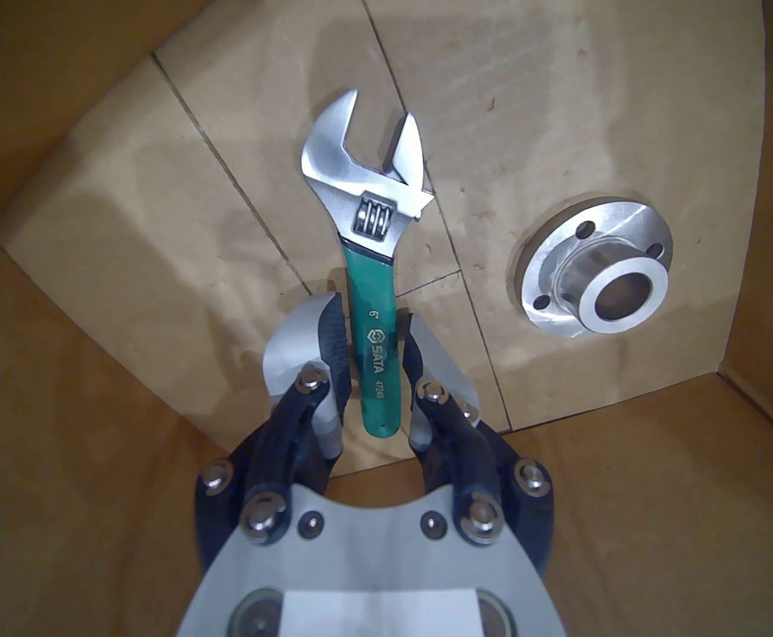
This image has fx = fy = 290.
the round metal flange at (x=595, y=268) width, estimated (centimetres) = 6.2
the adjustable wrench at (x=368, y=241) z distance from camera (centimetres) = 10.8
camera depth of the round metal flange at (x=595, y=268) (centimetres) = 9.4
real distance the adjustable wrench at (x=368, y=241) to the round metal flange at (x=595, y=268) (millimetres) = 79
